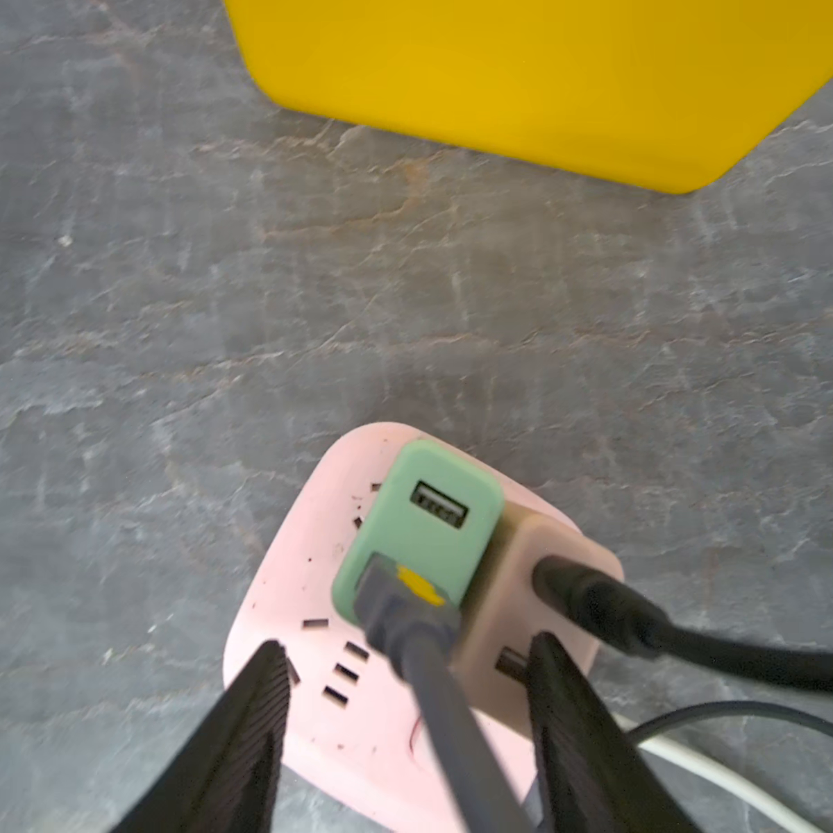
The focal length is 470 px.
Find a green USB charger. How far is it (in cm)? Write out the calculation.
Location: (436, 510)
Edge pixels: (366, 518), (474, 573)
Apparent size = sqrt((474 - 366)**2 + (573 - 518)**2) = 121 px
Actual size ~ 2.4 cm
Distance from the camera = focal length * actual size / apparent size = 470 * 2.4 / 121 = 9.3 cm
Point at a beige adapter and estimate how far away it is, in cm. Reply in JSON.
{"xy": [505, 614], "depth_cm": 9.1}
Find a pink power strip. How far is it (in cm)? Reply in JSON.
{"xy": [357, 741], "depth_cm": 12.7}
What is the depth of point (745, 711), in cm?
16.3
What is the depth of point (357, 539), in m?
0.098
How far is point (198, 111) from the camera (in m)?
0.194
